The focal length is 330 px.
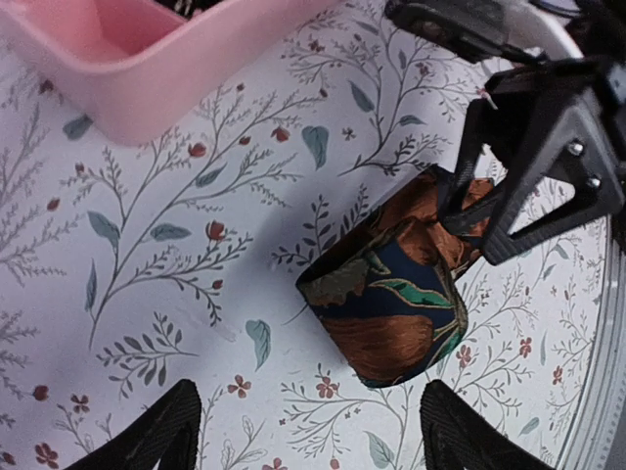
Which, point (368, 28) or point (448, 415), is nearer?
point (448, 415)

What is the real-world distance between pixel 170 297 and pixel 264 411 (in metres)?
0.081

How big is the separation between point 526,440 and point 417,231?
0.762 feet

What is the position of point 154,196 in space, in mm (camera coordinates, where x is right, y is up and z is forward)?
(-91, 20, 179)

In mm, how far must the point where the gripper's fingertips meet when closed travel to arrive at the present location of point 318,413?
95

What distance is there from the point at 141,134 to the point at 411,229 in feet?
0.504

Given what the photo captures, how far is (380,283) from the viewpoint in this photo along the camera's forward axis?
0.451ft

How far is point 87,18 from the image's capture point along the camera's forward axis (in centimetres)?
15.5

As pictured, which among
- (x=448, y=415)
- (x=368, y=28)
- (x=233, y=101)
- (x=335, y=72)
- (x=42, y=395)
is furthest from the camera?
(x=368, y=28)

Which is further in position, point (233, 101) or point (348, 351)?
point (233, 101)

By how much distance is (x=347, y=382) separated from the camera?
18.2 centimetres

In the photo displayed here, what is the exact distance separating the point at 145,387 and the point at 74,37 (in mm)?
223

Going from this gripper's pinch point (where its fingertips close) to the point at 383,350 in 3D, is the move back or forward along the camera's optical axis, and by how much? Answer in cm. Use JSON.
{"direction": "forward", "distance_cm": 4.7}

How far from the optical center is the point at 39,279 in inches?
5.76

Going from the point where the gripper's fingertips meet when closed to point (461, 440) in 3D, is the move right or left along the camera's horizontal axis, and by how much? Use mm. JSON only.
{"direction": "right", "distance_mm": 36}

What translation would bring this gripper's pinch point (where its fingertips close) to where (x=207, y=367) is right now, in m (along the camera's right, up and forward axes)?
(-0.055, -0.022, 0.069)

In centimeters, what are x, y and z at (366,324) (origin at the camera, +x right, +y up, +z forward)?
(2.5, -4.2, 14.2)

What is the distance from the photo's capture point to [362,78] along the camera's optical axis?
9.82 inches

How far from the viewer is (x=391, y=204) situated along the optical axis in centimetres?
21.4

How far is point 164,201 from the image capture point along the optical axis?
0.592 ft

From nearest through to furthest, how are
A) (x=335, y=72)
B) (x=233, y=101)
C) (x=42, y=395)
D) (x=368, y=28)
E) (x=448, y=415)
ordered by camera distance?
(x=448, y=415) → (x=42, y=395) → (x=233, y=101) → (x=335, y=72) → (x=368, y=28)

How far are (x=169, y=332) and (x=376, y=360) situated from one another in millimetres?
108

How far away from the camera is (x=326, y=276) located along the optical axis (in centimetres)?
15.1

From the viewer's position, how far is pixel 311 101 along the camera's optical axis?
0.228m

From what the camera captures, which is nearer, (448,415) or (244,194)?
(448,415)

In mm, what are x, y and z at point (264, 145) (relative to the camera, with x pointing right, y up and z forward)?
(-29, 54, 208)

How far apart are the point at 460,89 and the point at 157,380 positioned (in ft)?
1.126
